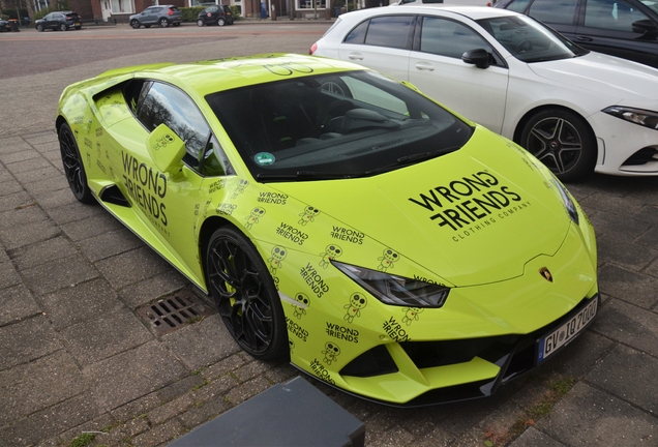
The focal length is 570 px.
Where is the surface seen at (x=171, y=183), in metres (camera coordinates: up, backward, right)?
(0.23, -3.35, -0.92)

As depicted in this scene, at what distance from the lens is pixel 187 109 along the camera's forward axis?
3404mm

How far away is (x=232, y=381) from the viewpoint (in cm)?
277

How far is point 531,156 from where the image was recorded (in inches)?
139

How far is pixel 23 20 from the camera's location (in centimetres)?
5497

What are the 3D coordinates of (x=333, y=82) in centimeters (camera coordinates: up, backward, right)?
(90, -366, 3)

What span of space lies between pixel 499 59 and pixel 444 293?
3798 millimetres

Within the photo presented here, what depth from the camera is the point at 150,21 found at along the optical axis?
40.2 meters

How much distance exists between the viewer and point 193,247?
3229 millimetres

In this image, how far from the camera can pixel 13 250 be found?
430 cm

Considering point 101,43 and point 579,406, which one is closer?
point 579,406

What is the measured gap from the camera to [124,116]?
13.4 feet

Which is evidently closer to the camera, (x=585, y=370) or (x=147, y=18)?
(x=585, y=370)

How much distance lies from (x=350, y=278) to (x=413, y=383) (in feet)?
1.60

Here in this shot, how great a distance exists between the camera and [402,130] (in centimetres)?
339

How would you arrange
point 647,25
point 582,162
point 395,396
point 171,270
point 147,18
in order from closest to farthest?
point 395,396, point 171,270, point 582,162, point 647,25, point 147,18

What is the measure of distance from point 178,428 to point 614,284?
8.50 feet

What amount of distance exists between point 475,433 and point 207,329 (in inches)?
61.3

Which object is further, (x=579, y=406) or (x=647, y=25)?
(x=647, y=25)

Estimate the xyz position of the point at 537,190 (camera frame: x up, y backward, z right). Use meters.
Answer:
(0.17, -3.03, 1.10)

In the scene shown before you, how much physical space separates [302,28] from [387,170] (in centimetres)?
2929

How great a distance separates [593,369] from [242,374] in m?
1.67

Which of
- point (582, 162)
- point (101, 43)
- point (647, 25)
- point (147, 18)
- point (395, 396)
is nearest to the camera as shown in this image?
point (395, 396)
